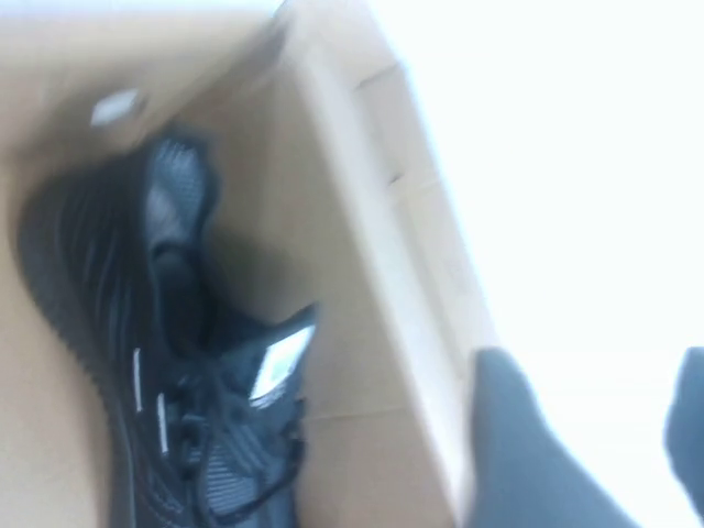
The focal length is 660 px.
Prompt: Which is closest to the camera between the spot at pixel (630, 465) and the spot at pixel (78, 153)?
Response: spot at pixel (78, 153)

Prompt: Please determine whether the spot at pixel (540, 332) is closer to the camera than the spot at pixel (296, 120). Yes or no?
Response: no

Prompt: How far does the camera sit from the spot at pixel (35, 365) in inches? Leave out the unit.
Response: 12.3

Prompt: Distance of the spot at pixel (105, 433) from the lens in inches? Leave out the unit.
Response: 12.8

Prompt: the depth at the spot at pixel (32, 190) in inches? Leave out the unit.
Response: 13.0

Prompt: What's the 3D distance the spot at pixel (35, 365) to the spot at pixel (296, 120) in inches? Leave out the unit.
Response: 6.6

